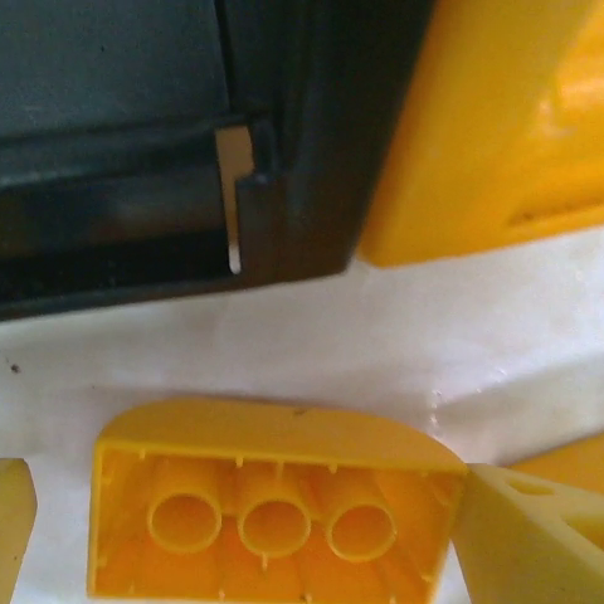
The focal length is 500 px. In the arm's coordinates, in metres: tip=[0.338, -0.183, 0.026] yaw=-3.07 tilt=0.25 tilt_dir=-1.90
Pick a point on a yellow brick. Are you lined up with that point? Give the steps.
Yellow brick: pixel (271, 515)
Going straight down, the gripper lands at: (241, 486)
Offset right in the picture: about 0.005 m
Offset up in the picture: about -0.002 m
Picture right, in the arm's axes = (cos(yaw), sin(yaw)) = (cos(-3.07), sin(-3.07)) = (-0.997, -0.072)
Picture up, in the arm's axes = (-sin(yaw), cos(yaw)) = (0.072, -0.997)
Move = offset right * picture right + offset up * picture up = 0.005 * (-0.997, -0.072) + (-0.002) * (0.072, -0.997) = (-0.005, 0.002) m
New position = tip + move = (0.338, -0.183) + (-0.005, 0.002) = (0.333, -0.181) m
Distance to move = sqrt((-0.005)^2 + 0.002^2) = 0.005 m
Lined up (within 0.02 m)? 0.005 < 0.02, so yes
